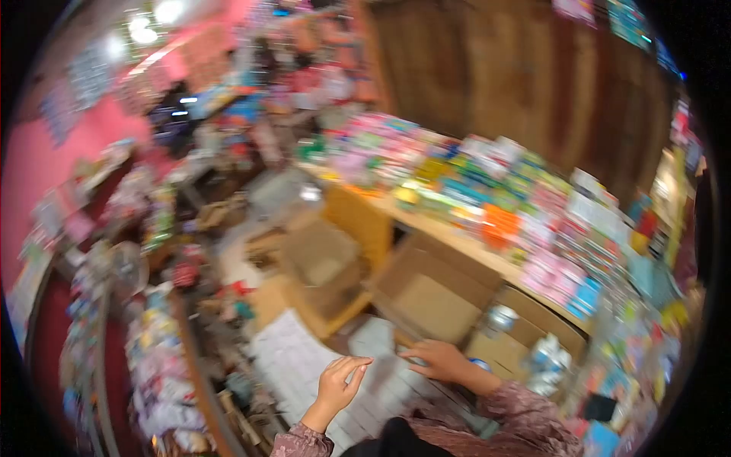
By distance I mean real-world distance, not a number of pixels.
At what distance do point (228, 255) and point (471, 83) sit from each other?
322.0 cm

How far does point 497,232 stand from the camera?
648 mm

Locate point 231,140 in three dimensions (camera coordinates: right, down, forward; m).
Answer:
(-1.036, -0.726, 1.649)

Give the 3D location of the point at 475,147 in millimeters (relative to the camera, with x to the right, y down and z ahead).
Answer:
(506, -343, 857)

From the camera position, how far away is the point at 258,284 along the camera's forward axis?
182.0 cm

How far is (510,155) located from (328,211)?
0.921 m

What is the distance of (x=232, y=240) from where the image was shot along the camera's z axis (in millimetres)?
2148

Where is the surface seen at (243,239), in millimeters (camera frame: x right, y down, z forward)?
(-1111, 110, 2107)

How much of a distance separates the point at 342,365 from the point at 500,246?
591 millimetres

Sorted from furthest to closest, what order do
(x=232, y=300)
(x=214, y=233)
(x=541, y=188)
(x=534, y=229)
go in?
(x=214, y=233), (x=232, y=300), (x=541, y=188), (x=534, y=229)

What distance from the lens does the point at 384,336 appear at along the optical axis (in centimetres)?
139.5

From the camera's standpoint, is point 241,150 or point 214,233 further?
point 214,233

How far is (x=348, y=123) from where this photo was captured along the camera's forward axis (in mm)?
1339

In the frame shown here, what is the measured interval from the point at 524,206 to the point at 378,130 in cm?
82.1

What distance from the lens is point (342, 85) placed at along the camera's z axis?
1.223m

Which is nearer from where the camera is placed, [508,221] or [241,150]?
[508,221]

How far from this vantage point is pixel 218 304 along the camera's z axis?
1488mm

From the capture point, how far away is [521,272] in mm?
596

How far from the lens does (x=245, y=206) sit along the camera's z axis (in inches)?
91.59

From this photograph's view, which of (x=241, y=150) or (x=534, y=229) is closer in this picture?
(x=534, y=229)

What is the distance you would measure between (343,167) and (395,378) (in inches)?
48.97

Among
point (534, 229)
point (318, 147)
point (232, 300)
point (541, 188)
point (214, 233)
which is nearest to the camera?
point (534, 229)

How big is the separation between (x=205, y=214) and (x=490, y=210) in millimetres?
2693
